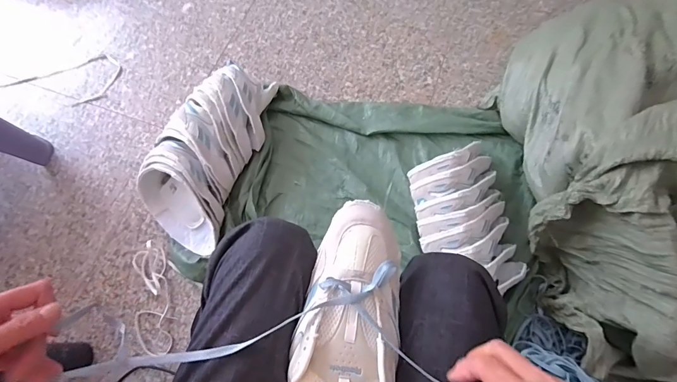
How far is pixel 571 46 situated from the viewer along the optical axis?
0.781 metres

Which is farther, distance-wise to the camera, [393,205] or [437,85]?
[437,85]

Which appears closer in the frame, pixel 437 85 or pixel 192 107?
pixel 192 107

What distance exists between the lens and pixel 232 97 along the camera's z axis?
83.9 centimetres

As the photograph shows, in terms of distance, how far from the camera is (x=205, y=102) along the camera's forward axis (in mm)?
809

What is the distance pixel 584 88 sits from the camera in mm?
710

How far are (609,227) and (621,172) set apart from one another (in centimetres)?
10.4

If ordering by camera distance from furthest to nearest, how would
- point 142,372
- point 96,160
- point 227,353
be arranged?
1. point 96,160
2. point 142,372
3. point 227,353

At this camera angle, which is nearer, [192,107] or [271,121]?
[192,107]

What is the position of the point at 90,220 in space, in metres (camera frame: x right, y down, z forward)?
(-0.583, 0.069, 0.844)

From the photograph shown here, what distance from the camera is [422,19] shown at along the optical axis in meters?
1.105

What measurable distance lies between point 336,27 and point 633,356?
1.070 meters

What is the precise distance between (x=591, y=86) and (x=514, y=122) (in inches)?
7.36

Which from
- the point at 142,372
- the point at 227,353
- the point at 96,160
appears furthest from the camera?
the point at 96,160

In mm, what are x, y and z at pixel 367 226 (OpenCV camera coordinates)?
(32, 38, 388)

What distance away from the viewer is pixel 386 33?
1.086m

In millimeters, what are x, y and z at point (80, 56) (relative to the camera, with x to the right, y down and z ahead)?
(-745, -387, 1035)

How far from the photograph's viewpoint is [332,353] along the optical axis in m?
0.355

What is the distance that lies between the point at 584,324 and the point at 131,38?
1.333 m

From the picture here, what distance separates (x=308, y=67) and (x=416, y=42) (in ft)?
1.099

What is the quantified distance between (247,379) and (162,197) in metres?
0.593

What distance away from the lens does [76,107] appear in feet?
3.171

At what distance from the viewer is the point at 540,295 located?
78.8cm
